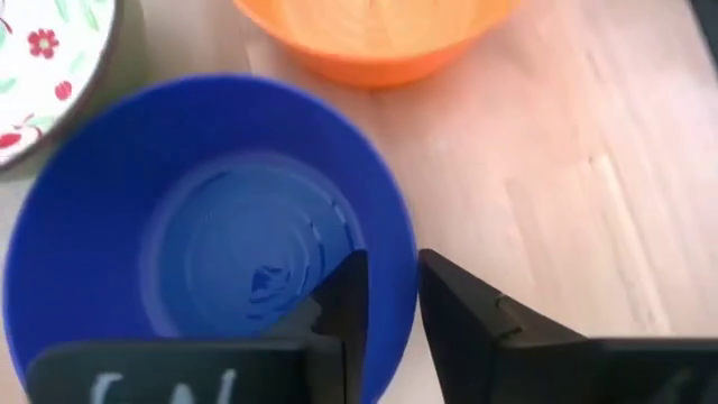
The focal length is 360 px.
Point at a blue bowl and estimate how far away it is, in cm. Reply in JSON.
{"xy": [203, 203], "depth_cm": 13.8}
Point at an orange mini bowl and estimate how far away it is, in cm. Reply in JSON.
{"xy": [375, 44], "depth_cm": 16.1}
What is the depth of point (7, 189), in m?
0.153
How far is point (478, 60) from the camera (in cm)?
16.0
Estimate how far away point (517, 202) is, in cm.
15.2
